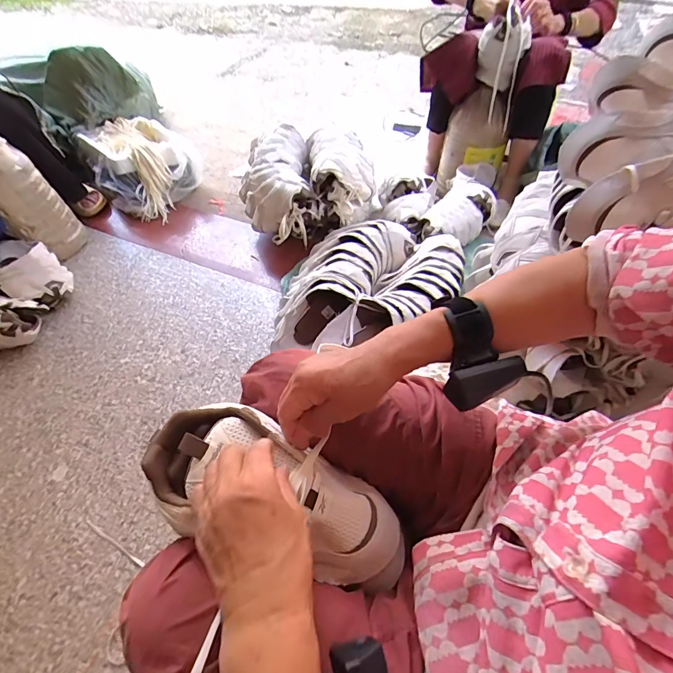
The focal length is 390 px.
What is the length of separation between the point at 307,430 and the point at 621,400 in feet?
2.209

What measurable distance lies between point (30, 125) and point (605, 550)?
1516 mm

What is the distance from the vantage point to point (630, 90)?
49.7cm

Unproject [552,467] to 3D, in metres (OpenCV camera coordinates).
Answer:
(0.163, 0.099, 0.293)

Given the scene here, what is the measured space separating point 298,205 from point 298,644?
101.5cm

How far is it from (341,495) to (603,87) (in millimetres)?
608

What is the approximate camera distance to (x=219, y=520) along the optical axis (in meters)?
0.257

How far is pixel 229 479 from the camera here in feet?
0.896

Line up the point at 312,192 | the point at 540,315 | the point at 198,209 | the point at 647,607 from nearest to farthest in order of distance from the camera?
the point at 647,607 → the point at 540,315 → the point at 312,192 → the point at 198,209

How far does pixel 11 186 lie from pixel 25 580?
3.071 ft

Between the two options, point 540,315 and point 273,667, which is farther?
point 540,315

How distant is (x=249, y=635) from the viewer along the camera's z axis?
8.57 inches

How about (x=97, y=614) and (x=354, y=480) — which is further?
(x=97, y=614)

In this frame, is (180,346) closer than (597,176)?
No

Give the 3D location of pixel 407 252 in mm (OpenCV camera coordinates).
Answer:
(190, -225, 1035)

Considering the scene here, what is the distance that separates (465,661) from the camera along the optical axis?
262 millimetres

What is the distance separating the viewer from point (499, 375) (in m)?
0.338

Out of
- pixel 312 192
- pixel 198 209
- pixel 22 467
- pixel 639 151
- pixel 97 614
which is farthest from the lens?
pixel 198 209

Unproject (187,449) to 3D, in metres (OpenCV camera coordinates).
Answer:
(-0.129, 0.097, 0.335)

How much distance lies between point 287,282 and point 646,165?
765mm

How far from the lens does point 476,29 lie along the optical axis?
53.01 inches

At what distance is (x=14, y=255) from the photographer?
1.122 m

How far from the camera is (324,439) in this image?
372 millimetres
